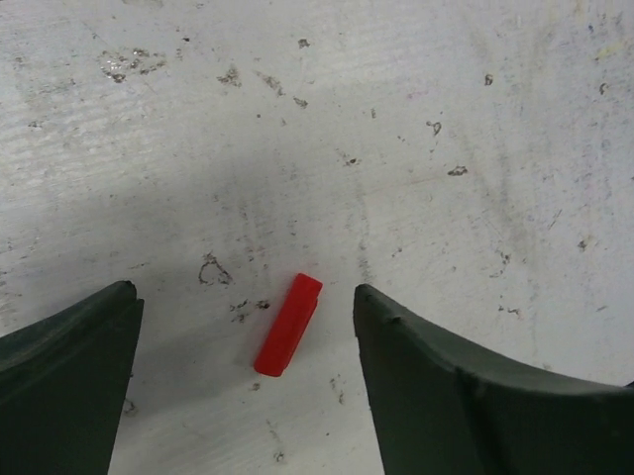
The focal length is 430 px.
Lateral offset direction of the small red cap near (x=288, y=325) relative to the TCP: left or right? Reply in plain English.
Relative to the gripper, the small red cap near (x=288, y=325) is on the right.
